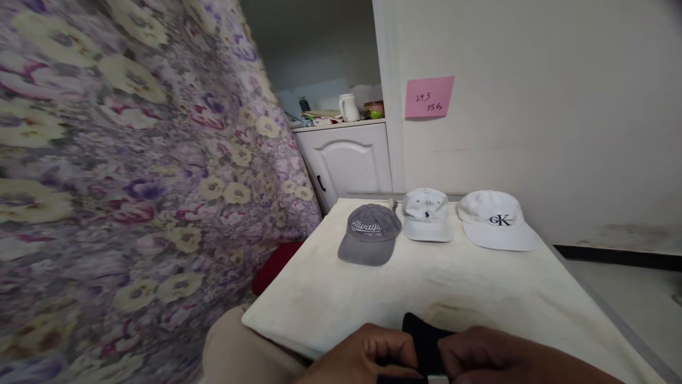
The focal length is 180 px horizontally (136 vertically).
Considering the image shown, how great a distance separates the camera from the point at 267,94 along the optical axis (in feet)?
2.24

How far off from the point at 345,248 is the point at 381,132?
0.57 metres

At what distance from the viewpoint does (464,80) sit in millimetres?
512

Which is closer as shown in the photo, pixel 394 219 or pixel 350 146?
pixel 394 219

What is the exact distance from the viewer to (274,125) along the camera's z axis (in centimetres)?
73.8

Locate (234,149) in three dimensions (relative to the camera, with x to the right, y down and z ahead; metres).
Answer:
(-0.346, -0.187, 0.640)

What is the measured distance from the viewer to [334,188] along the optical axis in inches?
39.31

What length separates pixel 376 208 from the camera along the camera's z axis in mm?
550

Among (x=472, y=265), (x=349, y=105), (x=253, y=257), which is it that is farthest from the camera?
(x=253, y=257)

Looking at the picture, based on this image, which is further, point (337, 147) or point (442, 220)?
point (337, 147)

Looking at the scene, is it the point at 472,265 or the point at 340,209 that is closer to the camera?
the point at 472,265

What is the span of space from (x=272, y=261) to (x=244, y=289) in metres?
0.15

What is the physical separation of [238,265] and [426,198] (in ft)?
2.48

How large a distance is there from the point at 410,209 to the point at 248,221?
0.59 metres

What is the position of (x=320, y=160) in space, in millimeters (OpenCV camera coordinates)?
(-98, -208, 916)

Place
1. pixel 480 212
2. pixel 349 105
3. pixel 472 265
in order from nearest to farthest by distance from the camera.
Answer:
pixel 472 265 < pixel 480 212 < pixel 349 105

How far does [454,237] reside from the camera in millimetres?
497

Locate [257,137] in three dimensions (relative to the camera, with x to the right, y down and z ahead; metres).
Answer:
(-0.321, -0.281, 0.746)

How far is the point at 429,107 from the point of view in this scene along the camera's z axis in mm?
547

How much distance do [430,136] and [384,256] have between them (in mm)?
577

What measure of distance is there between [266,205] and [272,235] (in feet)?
0.60

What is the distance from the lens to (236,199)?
66.0 cm

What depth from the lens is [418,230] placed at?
0.52 m
